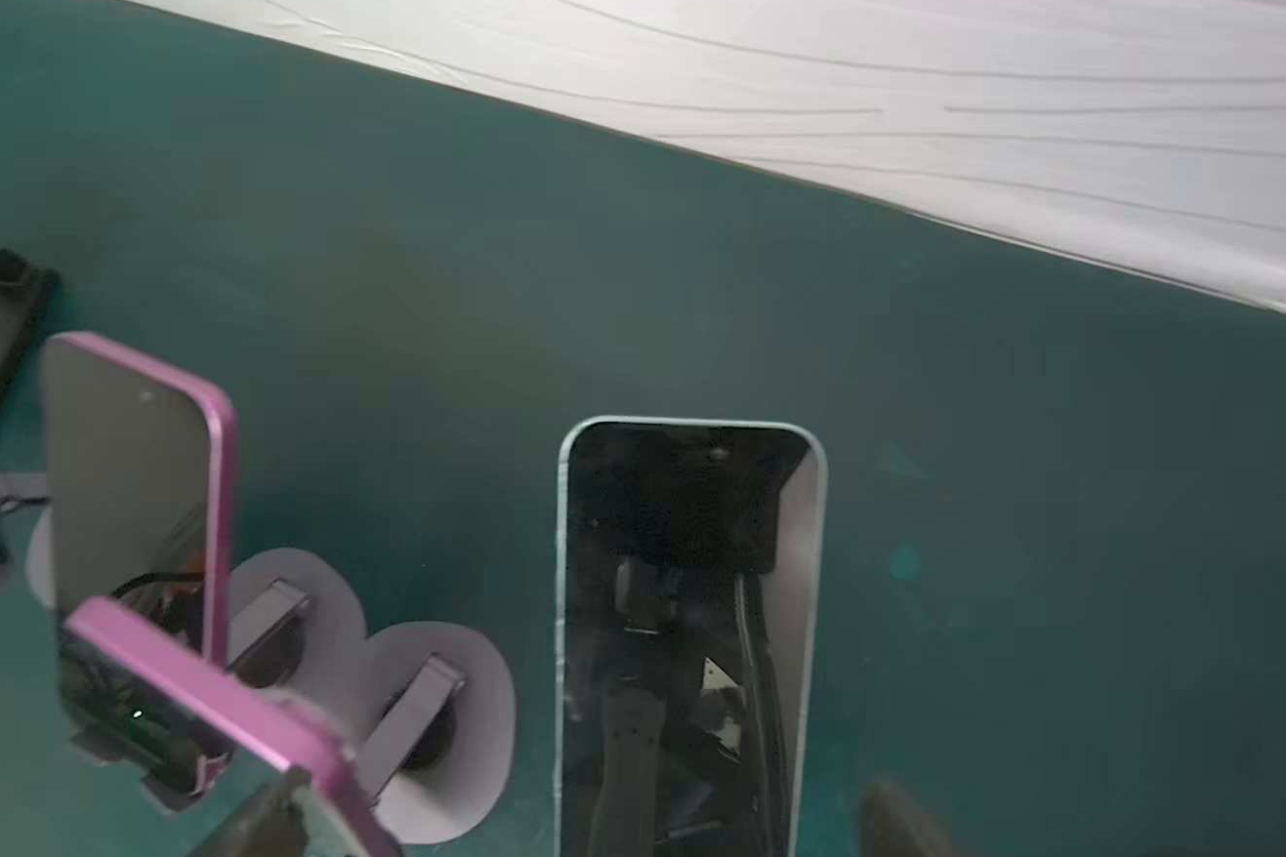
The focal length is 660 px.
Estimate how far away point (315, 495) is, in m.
0.330
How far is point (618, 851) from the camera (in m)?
0.202
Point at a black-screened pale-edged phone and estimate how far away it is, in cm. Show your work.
Position in the image: (684, 669)
Opposite edges: (557, 672), (809, 685)
Apparent size = sqrt((809 - 557)**2 + (685 - 672)**2) = 252 px
Real size ~ 7.2 cm
Depth = focal length * real size / apparent size = 660 * 7.2 / 252 = 18.9 cm
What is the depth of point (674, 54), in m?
0.353
